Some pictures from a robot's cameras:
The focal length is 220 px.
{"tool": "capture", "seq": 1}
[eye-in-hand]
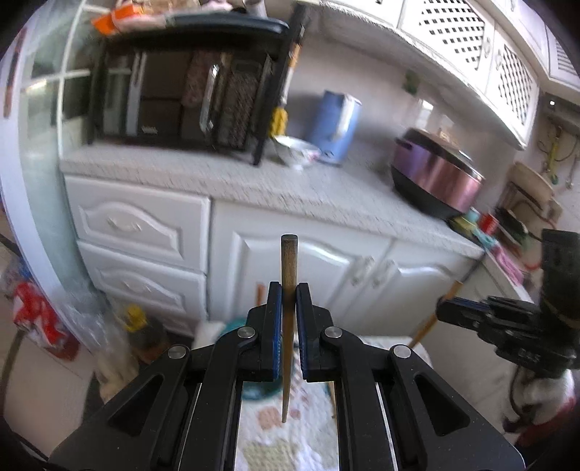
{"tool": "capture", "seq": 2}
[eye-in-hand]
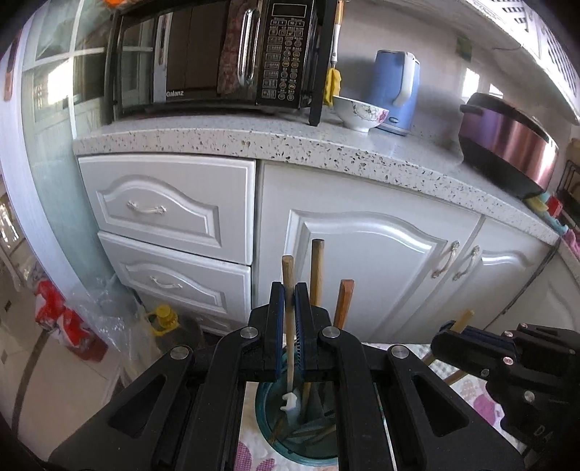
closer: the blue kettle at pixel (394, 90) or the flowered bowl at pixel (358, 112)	The flowered bowl
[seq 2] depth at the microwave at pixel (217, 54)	11.4 inches
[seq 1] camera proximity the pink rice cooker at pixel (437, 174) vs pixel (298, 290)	Pixel (298, 290)
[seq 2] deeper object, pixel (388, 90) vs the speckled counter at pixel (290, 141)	Pixel (388, 90)
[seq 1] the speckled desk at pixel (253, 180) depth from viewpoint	17.1 inches
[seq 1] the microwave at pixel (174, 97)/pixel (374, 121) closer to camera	The microwave at pixel (174, 97)
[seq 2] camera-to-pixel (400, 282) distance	17.8 inches
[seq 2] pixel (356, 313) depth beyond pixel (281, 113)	4.2 inches
